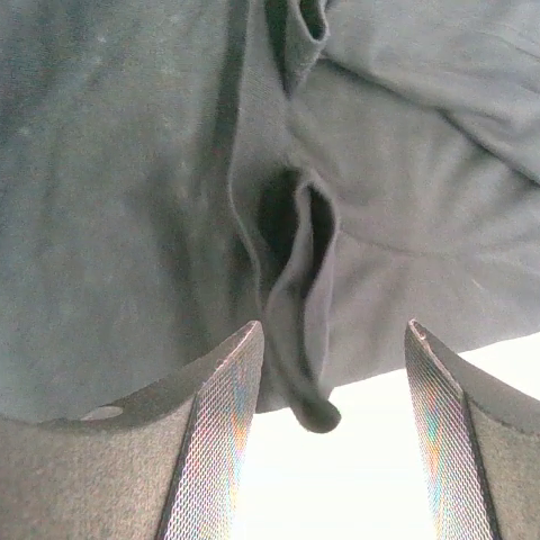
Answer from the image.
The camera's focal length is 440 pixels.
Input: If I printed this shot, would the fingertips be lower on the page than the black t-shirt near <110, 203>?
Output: Yes.
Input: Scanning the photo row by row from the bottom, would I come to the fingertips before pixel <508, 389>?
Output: No.
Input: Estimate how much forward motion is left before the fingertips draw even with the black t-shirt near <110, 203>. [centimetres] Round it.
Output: The black t-shirt near <110, 203> is 5 centimeters ahead.
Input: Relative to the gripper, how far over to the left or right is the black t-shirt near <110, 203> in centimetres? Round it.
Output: I'd say 9 centimeters to the left.
